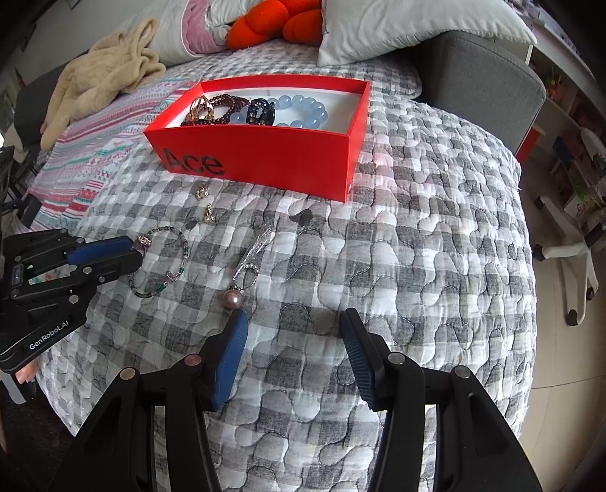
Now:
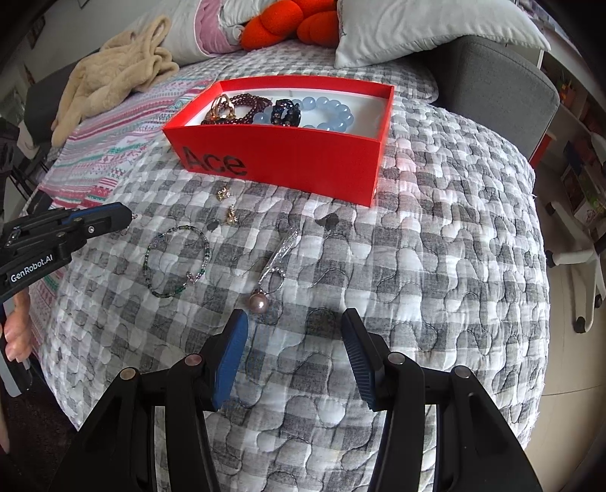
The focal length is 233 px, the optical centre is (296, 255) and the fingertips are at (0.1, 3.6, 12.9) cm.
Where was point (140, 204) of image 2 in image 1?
[124, 206]
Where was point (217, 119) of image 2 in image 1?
[196, 120]
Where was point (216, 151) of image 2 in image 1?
[194, 152]
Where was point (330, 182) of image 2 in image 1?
[304, 178]
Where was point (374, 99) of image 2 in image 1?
[350, 95]
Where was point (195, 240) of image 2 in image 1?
[174, 239]
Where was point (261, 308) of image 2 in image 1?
[236, 303]
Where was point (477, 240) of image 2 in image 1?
[457, 233]
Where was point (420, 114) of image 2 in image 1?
[400, 110]
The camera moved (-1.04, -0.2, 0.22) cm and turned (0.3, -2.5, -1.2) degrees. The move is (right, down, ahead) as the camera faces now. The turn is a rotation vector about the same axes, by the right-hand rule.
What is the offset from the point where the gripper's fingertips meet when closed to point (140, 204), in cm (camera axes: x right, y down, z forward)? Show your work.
Same point in image 1: (124, 206)
Lens distortion: too large to triangulate
Estimated depth ≈ 19.6 cm
Right of the camera ≈ -15.9 cm
Down from the camera ≈ -5.2 cm
Offset = (right, down, depth) − fingertips = (-15.9, -5.2, 19.6) − (0.1, 3.6, 12.9) = (-16.0, -8.8, 6.7) cm
Would the fingertips close on that exact spot? no
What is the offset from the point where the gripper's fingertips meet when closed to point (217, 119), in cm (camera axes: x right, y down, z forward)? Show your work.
Same point in image 1: (196, 120)
Lens distortion: too large to triangulate
Estimated depth ≈ 17.2 cm
Right of the camera ≈ -6.9 cm
Down from the camera ≈ -12.0 cm
Offset = (right, down, depth) − fingertips = (-6.9, -12.0, 17.2) − (0.1, 3.6, 12.9) = (-7.0, -15.6, 4.3) cm
Would the fingertips close on that exact spot? no
